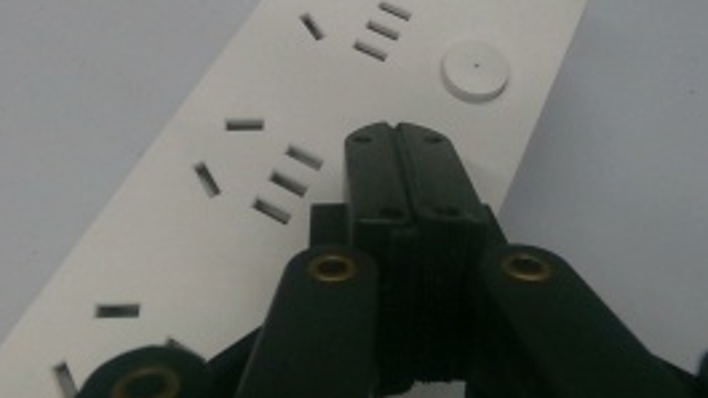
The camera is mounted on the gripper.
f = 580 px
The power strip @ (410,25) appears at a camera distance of 5 inches.
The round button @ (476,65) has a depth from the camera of 5 inches.
